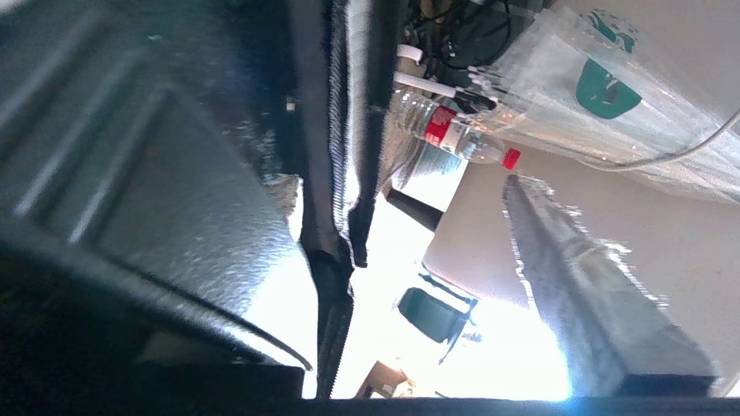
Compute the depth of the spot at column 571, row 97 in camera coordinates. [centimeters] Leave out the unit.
39.9
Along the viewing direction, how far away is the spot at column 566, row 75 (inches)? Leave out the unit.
15.7
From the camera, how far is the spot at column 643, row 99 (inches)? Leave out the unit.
14.8
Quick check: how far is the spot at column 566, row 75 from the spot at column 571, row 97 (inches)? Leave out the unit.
1.0
